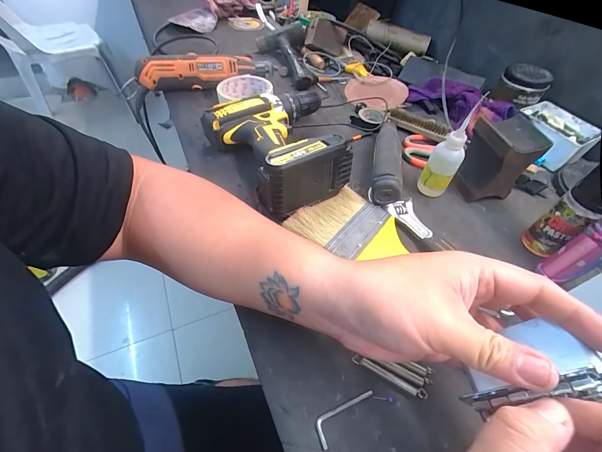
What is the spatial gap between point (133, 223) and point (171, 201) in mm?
46

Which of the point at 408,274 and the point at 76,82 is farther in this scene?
the point at 76,82

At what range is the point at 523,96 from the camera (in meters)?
0.458

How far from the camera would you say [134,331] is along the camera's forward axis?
3.232 ft

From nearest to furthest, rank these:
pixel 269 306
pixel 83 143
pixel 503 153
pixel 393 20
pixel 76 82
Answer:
pixel 269 306 < pixel 83 143 < pixel 503 153 < pixel 393 20 < pixel 76 82

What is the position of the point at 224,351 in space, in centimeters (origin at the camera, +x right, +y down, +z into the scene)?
(-27.0, 44.5, 100.9)

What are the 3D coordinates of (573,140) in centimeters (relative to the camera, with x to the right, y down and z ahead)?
(39.8, -12.5, 41.6)

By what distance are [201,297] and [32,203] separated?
91.2cm

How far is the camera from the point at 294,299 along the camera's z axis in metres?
0.215

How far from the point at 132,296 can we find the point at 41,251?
0.923 meters

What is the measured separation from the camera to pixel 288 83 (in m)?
0.584

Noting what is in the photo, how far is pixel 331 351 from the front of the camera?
26.0 cm

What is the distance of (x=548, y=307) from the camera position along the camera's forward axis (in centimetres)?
17.6

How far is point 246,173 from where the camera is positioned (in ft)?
1.302

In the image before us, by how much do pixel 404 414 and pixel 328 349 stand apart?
0.078 metres

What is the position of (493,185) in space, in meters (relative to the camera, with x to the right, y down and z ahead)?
(0.247, -0.051, 0.366)

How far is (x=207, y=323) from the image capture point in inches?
40.08

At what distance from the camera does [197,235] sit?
0.245 meters

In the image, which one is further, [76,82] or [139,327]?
[76,82]

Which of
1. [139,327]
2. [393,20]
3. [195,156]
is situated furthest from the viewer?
[139,327]

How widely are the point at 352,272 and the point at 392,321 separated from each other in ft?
0.135

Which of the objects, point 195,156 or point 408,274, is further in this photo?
point 195,156
